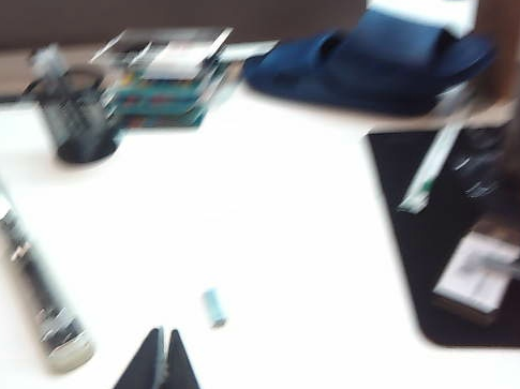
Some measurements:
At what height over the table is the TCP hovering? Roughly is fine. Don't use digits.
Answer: Nine inches
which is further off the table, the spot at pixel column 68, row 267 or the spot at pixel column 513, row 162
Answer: The spot at pixel column 513, row 162
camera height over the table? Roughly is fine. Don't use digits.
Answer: Twelve inches
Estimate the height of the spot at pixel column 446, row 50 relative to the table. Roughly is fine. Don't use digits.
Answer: Three inches
